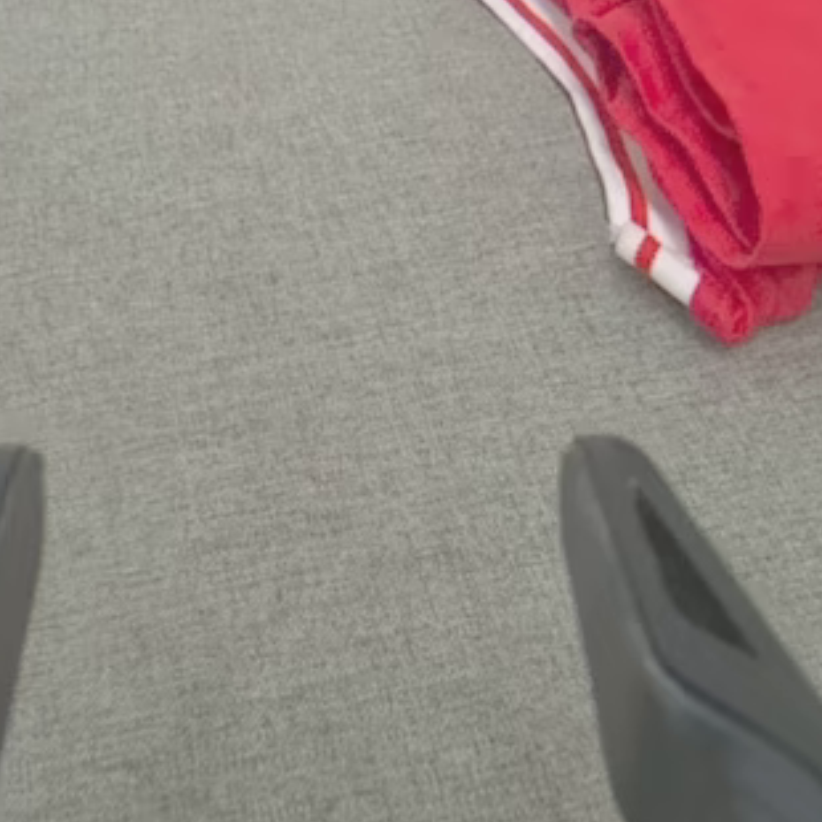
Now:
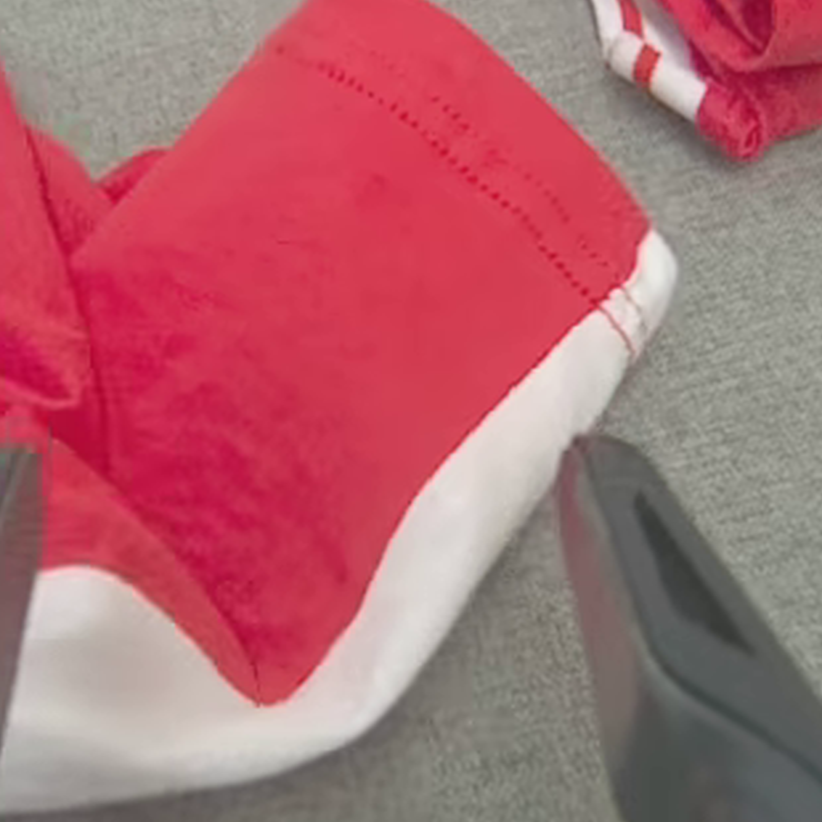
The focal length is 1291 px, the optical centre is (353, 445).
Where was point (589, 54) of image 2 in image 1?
[598, 233]
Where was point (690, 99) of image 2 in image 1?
[685, 286]
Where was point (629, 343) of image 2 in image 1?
hidden
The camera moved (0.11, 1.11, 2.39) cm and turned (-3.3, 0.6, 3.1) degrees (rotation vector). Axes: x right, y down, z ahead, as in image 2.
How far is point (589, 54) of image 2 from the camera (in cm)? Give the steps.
Match in image 1: (598, 233)
Lens distortion: small
With the camera's turn undone = (598, 233) rotated by (3.3, -0.6, -3.1) degrees = (573, 144)
Disparity in y = 144 - 54 = 90 px
Pixels from centre = 144 - 445 = -301 px
Depth = (focal length * move down - pixels from centre * move ahead) / disparity = (1291 * 1.11 - (-301) * 2.39) / 90 = (1433.01 - (-719.39)) / 90 = 2152.4 / 90 = 23.9 cm
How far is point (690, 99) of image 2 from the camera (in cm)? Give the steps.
Match in image 1: (685, 286)
Lens distortion: small
With the camera's turn undone = (685, 286) rotated by (3.3, -0.6, -3.1) degrees = (662, 193)
Disparity in y = 193 - 99 = 94 px
Pixels from centre = 193 - 445 = -252 px
Depth = (focal length * move down - pixels from centre * move ahead) / disparity = (1291 * 1.11 - (-252) * 2.39) / 94 = (1433.01 - (-602.28)) / 94 = 2035.29 / 94 = 21.7 cm
